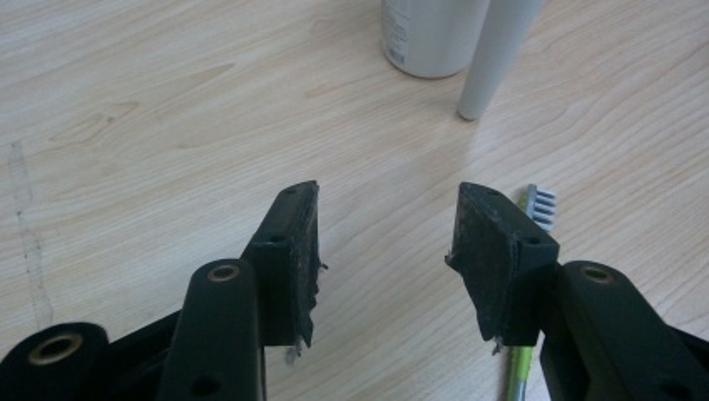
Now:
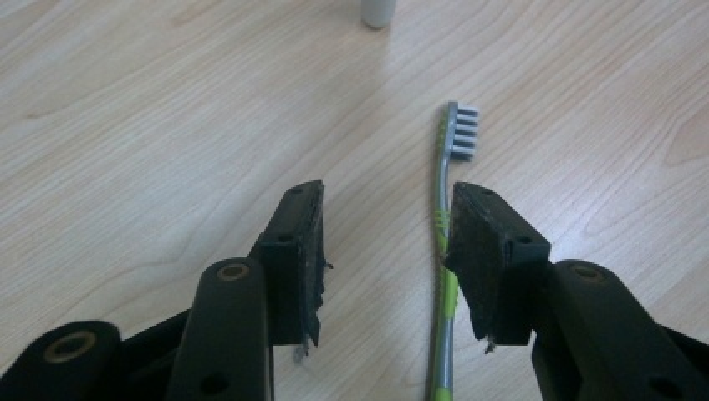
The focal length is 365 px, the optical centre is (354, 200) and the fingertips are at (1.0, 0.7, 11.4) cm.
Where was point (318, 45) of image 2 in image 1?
[418, 127]
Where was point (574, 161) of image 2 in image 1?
[646, 254]
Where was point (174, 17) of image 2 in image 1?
[307, 91]
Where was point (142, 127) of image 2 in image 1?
[265, 167]
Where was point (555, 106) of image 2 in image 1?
[626, 202]
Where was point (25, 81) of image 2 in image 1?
[185, 121]
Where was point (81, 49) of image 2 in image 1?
[232, 104]
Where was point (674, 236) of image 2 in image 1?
out of view
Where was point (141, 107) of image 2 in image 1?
[267, 152]
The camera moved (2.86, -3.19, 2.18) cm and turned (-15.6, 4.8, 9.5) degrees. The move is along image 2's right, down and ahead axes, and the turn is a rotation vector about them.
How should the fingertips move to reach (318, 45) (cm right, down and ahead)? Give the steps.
Match in image 1: (418, 127)
Lens distortion: small
Corrected for the turn = (418, 127) rotated by (15.6, -4.8, -9.5) degrees = (369, 8)
Shift in x = 369 - 318 = 51 px
Pixels from centre = 369 - 354 = 15 px
Depth = (focal length · move right - pixels from centre · move ahead) / shift = (365 · 2.86 - 15 · 2.18) / 51 = (1043.9 - 32.7) / 51 = 1011.2 / 51 = 19.8 cm
Right of the camera = (x - centre x) · depth / focal length = (318 - 354) · 19.8 / 365 = -2.0 cm
Down from the camera = (y - centre y) · depth / focal length = (45 - 200) · 19.8 / 365 = -8.4 cm
Offset = (right, down, depth) - fingertips = (-2.0, -8.4, 19.8) - (1.0, 0.7, 11.4) = (-3.0, -9.1, 8.4) cm
Would the fingertips close on that exact spot? no
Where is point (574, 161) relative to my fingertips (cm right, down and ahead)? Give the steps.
Match in image 1: (646, 254)
Lens distortion: small
Corrected for the turn = (646, 254) rotated by (15.6, -4.8, -9.5) degrees = (599, 110)
Shift in y = 110 - 161 = -51 px
Pixels from centre = 110 - 200 = -90 px
Depth = (focal length · move down - pixels from centre · move ahead) / shift = (365 · (-3.19) - (-90) · 2.18) / (-51) = (-1164.35 - (-196.2)) / (-51) = -968.15 / (-51) = 19.0 cm
Right of the camera = (x - centre x) · depth / focal length = (574 - 354) · 19.0 / 365 = 11.5 cm
Down from the camera = (y - centre y) · depth / focal length = (161 - 200) · 19.0 / 365 = -2.0 cm
Offset = (right, down, depth) - fingertips = (11.5, -2.0, 19.0) - (1.0, 0.7, 11.4) = (10.5, -2.7, 7.6) cm
Would the fingertips close on that exact spot? no
